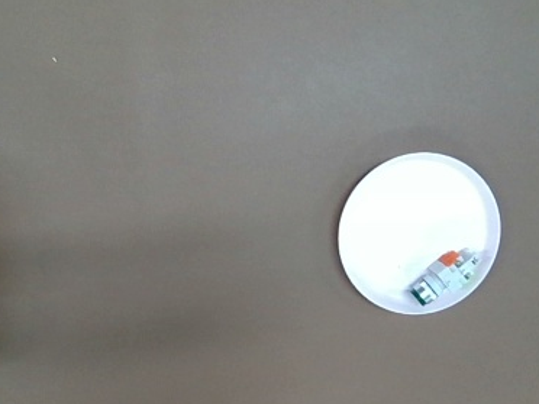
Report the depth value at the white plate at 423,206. Around 25.1 inches
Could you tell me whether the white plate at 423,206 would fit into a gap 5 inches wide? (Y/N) N
